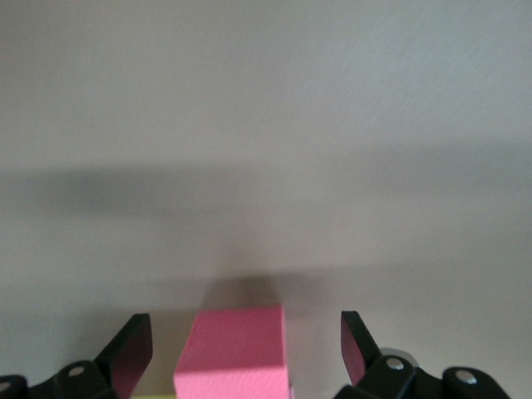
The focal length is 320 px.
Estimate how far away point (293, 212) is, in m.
0.204
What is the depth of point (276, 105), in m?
0.189
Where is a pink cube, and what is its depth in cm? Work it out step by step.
Pixel: (234, 352)
Edge pixels: (183, 350), (284, 350)
Span in pixels = 284 - 183 = 101 px
Real span ≈ 5.5 cm
Distance from the camera = focal length × real span / span in pixels = 320 × 5.5 / 101 = 17.4 cm
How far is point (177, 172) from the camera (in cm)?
19.8
